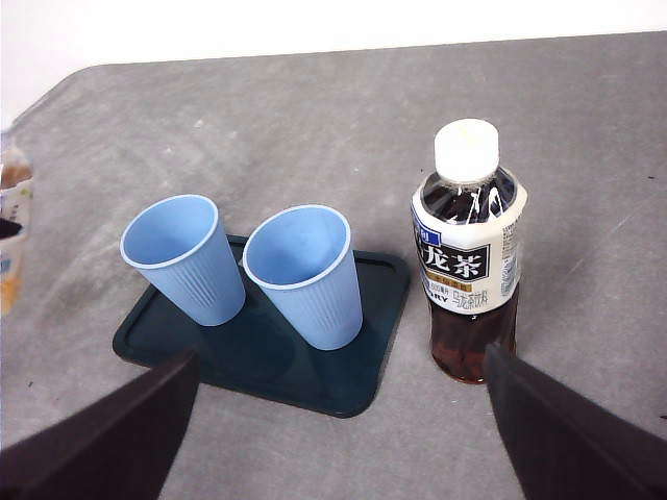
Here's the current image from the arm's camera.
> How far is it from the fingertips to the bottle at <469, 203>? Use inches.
around 5.5 inches
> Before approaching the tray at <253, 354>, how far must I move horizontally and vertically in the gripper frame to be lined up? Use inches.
left by 3.1 inches, then down by 6.5 inches
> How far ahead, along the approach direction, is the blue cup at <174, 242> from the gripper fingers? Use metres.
around 0.295 metres
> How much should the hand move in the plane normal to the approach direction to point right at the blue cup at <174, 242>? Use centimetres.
left by 15.2 centimetres, then down by 7.7 centimetres
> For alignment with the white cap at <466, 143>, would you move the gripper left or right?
right
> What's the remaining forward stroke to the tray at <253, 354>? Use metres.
around 0.246 metres
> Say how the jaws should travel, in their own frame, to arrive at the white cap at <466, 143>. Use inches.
right by 2.4 inches, then up by 1.5 inches, then forward by 5.0 inches
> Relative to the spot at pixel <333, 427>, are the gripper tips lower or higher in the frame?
higher
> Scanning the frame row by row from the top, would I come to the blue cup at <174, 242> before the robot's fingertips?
yes
